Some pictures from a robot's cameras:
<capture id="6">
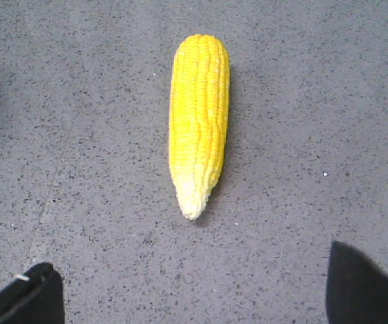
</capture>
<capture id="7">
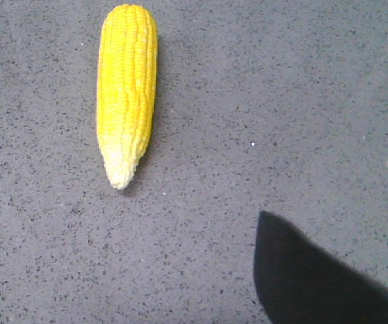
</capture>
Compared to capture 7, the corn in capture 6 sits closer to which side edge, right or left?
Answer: Right
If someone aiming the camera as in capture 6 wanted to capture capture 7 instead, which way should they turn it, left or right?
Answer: Right
